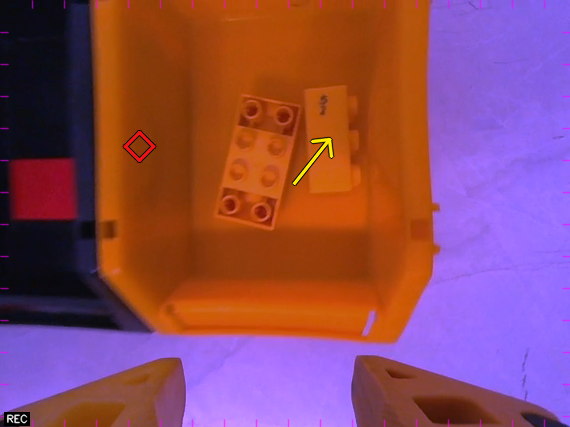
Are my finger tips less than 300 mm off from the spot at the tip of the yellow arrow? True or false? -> True.
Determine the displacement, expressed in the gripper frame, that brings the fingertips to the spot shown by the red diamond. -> The fingertips need to go 52 mm to the left, 35 mm up and 90 mm forward.
